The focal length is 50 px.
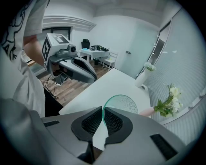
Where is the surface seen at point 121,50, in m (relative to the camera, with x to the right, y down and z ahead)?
(0.726, -1.330, 1.683)

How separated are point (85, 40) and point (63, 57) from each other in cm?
301.1

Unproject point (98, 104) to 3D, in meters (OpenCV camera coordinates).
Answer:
(-0.030, 0.139, 0.301)

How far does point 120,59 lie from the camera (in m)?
1.922

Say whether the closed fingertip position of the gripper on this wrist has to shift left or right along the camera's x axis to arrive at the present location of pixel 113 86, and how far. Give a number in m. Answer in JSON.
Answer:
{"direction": "right", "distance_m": 0.097}

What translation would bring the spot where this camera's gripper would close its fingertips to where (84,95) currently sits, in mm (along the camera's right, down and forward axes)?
(-121, 37, 213)

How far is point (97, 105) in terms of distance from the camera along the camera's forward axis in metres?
0.291

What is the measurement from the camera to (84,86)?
130.7 cm

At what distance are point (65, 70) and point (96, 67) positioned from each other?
2.206m

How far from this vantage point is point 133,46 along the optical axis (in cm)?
136.9

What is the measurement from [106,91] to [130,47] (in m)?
2.003

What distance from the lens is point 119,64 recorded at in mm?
2049

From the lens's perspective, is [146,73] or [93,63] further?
[93,63]

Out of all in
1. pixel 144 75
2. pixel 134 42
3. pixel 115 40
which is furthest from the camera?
pixel 115 40

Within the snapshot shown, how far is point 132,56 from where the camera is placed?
156.2cm

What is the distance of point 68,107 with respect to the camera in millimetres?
240

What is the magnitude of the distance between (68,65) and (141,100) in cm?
57.6

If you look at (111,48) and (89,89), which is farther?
(111,48)

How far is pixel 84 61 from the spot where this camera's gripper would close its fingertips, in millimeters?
151

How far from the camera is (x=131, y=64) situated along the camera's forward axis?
1.747 meters

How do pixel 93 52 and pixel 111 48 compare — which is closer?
pixel 93 52

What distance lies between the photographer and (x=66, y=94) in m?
1.011

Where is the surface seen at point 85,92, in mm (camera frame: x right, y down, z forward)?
(-132, 71, 337)

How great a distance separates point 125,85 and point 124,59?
1.784 metres

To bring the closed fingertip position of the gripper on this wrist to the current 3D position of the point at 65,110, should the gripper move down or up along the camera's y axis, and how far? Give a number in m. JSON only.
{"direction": "down", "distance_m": 0.113}

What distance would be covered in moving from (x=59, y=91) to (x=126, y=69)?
2.516 metres

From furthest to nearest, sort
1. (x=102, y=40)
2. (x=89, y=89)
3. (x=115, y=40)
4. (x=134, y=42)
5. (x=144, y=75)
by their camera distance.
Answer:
(x=102, y=40) → (x=115, y=40) → (x=134, y=42) → (x=144, y=75) → (x=89, y=89)
